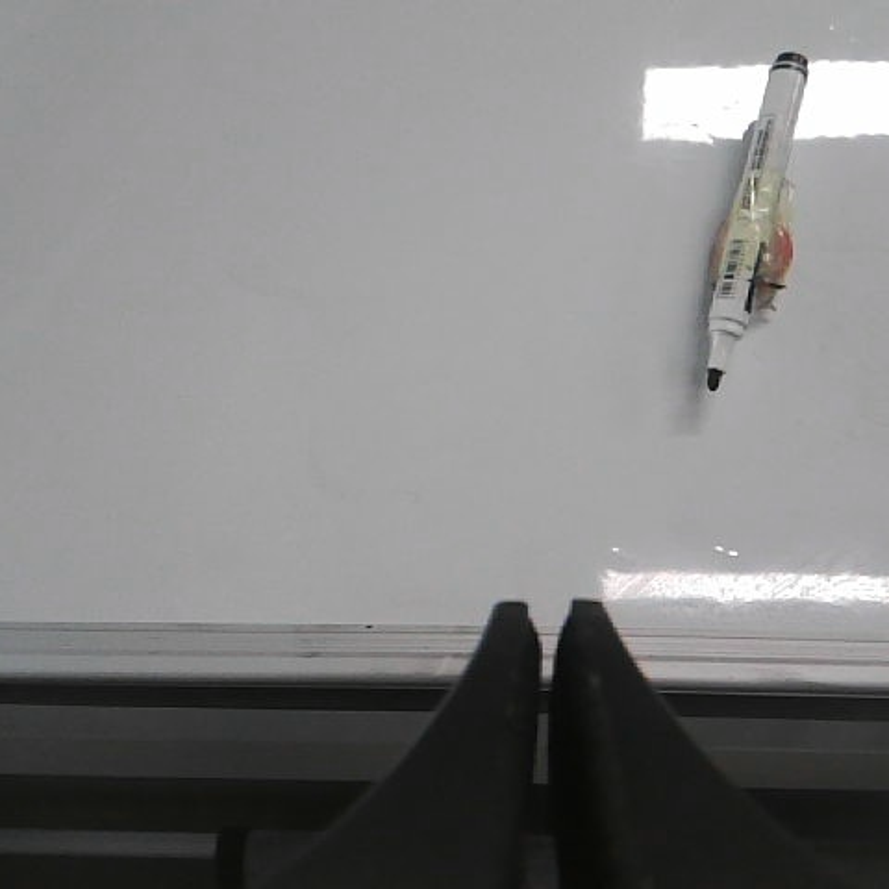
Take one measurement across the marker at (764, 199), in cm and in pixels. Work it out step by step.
True span ≈ 11.6 cm
Edges: (736, 342), (793, 53)
Span in the image = √((793 - 736)² + (342 - 53)²) = 295 px
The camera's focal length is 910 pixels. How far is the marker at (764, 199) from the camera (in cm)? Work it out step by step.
Depth = focal length × true span / span in the image = 910 × 11.6 / 295 = 35.8 cm
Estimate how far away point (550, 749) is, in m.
0.10
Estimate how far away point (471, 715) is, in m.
0.08
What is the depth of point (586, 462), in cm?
33.8
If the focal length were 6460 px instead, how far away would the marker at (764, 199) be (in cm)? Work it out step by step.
Depth = focal length × true span / span in the image = 6460 × 11.6 / 295 = 254.0 cm
